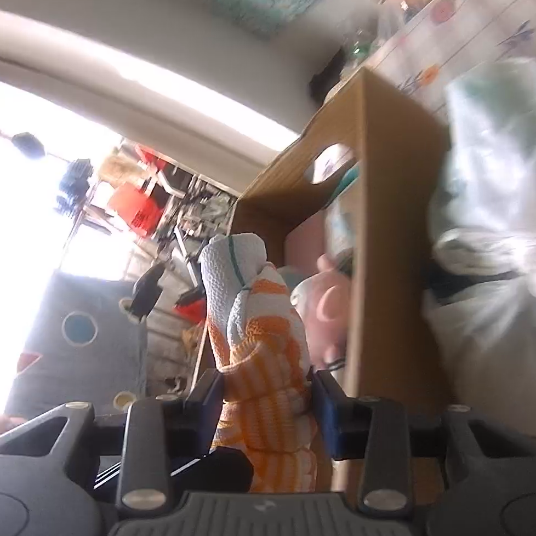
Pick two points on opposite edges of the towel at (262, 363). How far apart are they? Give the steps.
Physical size ≈ 2.9 cm
Edge pixels: (220, 372), (309, 355)
Size in pixels = √((309 − 220)² + (372 − 355)²) = 91 px
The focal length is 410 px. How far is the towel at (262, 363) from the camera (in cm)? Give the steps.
Distance = focal length × physical size ÷ size in pixels = 410 × 2.9 ÷ 91 = 13.1 cm
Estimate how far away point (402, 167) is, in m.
0.329
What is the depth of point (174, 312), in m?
2.587
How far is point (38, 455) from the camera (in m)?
0.069
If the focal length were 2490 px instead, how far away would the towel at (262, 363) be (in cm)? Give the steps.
Distance = focal length × physical size ÷ size in pixels = 2490 × 2.9 ÷ 91 = 79.4 cm
